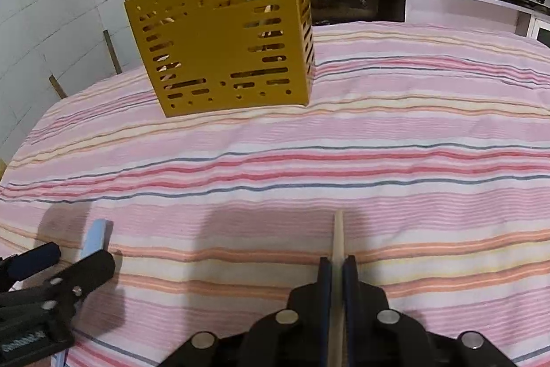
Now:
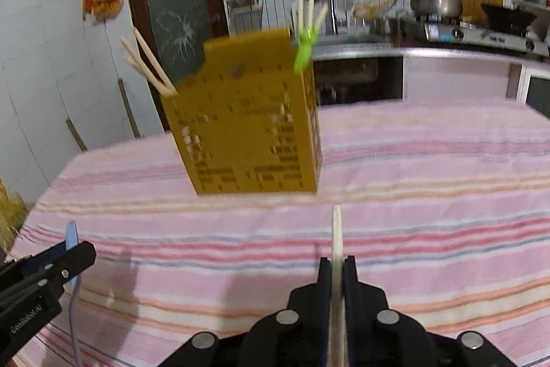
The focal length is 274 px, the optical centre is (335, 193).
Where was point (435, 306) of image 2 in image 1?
[469, 246]
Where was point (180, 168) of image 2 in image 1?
[151, 92]
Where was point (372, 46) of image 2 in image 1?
out of view
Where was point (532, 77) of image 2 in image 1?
[541, 29]
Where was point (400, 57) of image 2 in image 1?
out of view
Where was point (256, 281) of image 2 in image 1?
[222, 210]
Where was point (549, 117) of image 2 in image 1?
out of view
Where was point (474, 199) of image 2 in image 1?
[502, 120]
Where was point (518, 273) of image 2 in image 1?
out of view
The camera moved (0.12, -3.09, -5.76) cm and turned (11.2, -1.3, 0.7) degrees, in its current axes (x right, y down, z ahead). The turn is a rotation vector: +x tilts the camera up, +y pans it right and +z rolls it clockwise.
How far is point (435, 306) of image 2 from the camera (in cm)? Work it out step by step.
In image 1: (469, 246)
Lens distortion: too large to triangulate
Estimated depth ≈ 17.6 cm
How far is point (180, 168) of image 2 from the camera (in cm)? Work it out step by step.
In image 1: (151, 92)
Lens distortion: too large to triangulate
Estimated depth ≈ 34.5 cm
